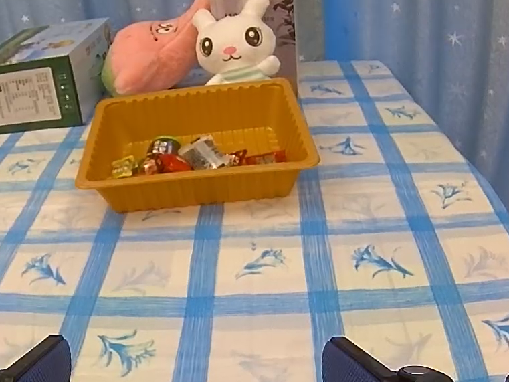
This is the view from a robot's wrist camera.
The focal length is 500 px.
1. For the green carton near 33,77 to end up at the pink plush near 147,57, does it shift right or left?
right
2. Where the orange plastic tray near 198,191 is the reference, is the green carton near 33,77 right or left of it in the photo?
left
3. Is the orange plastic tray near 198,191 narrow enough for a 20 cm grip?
no
